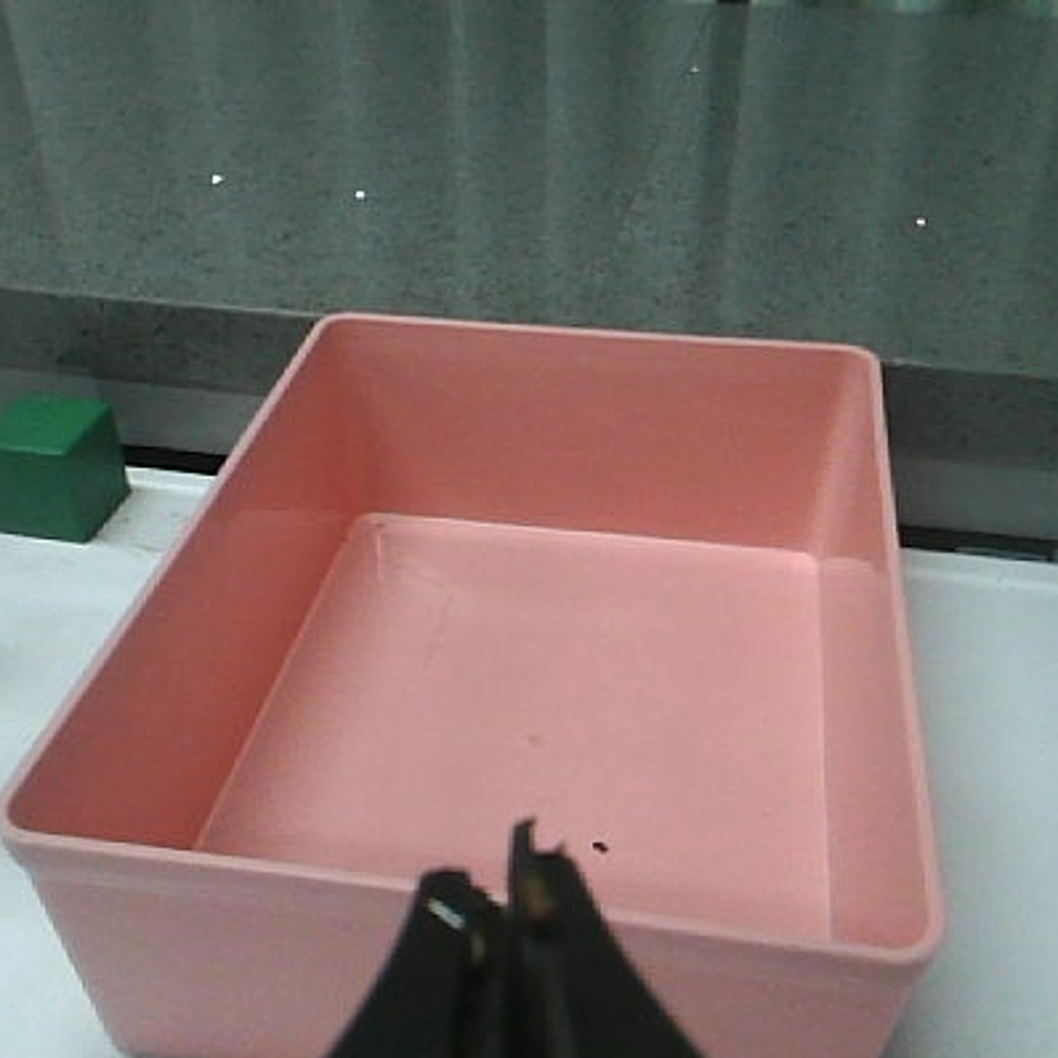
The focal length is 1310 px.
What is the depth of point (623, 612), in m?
0.560
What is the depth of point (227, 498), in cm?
46.5
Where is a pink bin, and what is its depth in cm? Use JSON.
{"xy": [567, 578], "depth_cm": 57.9}
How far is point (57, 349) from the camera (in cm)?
64.2
